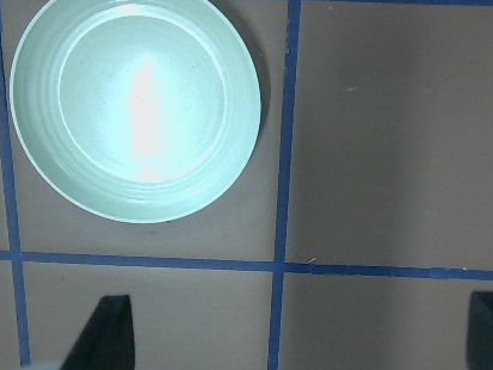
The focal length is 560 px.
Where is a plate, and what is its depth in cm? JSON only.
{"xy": [136, 90], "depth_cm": 45.2}
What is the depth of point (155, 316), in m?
0.520
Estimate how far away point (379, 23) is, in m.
0.439
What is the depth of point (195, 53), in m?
0.441
